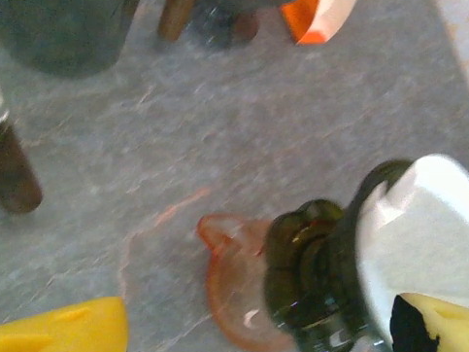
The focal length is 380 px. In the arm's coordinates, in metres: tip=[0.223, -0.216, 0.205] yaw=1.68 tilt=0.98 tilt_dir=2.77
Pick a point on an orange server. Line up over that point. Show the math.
Orange server: pixel (234, 279)
Going straight down, the gripper lands at: (90, 322)
Gap right in the image ~ 0.103 m
Gap up in the image ~ 0.032 m
Image right, in the arm's axes = (cos(yaw), sin(yaw)) = (cos(1.68), sin(1.68)) = (-0.109, 0.994)
Image up, in the arm's axes = (-sin(yaw), cos(yaw)) = (-0.994, -0.109)
Move = gap right * image right + gap up * image up = 0.103 * (-0.109, 0.994) + 0.032 * (-0.994, -0.109) = (-0.043, 0.099) m
New position = tip + move = (0.223, -0.216) + (-0.043, 0.099) = (0.180, -0.117) m
Length of the move = sqrt((-0.043)**2 + 0.099**2) = 0.108 m
Lined up already (within 0.02 m)? 0.108 >= 0.02, so no
